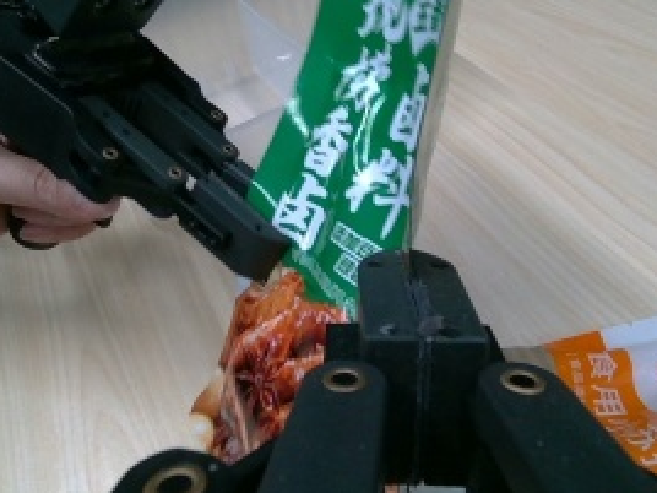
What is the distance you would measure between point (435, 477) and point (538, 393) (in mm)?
22

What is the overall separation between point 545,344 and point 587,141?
17.3 cm

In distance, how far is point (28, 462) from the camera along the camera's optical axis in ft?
0.813

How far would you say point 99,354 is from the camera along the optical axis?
0.283 meters

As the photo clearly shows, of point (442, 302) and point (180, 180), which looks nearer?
point (442, 302)

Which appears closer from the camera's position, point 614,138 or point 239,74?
point 614,138

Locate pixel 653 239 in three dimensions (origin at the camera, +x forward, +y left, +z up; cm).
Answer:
(27.9, -17.5, 0.4)

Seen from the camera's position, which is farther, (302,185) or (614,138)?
(614,138)

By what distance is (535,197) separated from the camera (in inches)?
12.28

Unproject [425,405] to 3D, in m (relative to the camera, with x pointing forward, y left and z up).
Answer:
(0.076, -0.014, -0.023)

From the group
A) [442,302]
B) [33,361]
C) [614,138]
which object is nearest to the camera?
[442,302]

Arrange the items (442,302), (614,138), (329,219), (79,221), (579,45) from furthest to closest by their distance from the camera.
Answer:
1. (579,45)
2. (614,138)
3. (79,221)
4. (329,219)
5. (442,302)

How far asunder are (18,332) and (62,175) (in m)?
0.142

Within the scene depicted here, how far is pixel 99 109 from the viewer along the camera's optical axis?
201 mm

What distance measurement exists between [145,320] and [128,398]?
1.81 inches

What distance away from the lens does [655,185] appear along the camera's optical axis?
305mm

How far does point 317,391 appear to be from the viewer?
0.067 m

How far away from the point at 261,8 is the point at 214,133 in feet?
0.742

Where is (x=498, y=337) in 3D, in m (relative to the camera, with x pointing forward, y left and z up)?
(0.254, -0.083, -0.044)

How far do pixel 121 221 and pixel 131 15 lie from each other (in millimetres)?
164

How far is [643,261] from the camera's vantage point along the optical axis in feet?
0.889

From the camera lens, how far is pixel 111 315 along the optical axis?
29.9cm

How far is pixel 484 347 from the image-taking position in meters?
0.074
